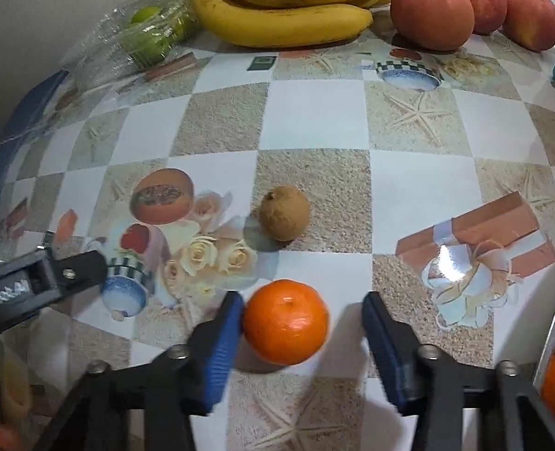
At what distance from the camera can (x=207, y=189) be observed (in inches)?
6.65

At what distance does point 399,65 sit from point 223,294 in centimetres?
20.0

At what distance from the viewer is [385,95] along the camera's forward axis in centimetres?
16.7

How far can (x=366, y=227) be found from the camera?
14.0 centimetres

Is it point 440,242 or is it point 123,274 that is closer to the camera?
point 440,242

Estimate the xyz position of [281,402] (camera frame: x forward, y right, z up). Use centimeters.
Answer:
(11.8, 0.0, -8.5)

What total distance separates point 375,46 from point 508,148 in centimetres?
13.4

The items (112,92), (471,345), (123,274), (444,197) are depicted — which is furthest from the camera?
(112,92)

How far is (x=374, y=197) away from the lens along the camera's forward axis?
14.4 centimetres

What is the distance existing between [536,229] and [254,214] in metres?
0.169

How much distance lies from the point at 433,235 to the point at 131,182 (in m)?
0.199

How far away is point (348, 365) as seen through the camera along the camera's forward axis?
0.118 metres

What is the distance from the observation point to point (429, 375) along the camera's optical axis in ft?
0.207

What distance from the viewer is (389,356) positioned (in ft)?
0.252

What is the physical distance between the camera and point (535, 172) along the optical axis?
0.408 feet

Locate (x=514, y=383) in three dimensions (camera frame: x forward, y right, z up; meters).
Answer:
(0.049, 0.065, -0.045)

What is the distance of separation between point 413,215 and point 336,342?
0.075 meters

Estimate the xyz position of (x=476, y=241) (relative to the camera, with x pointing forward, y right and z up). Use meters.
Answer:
(0.123, 0.105, -0.009)

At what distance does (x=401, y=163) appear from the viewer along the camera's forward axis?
147 millimetres

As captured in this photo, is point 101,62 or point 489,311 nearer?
point 489,311

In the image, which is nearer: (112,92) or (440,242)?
(440,242)

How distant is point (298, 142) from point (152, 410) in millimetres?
153

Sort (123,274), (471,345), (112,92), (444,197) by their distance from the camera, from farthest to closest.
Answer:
(112,92) → (123,274) → (444,197) → (471,345)
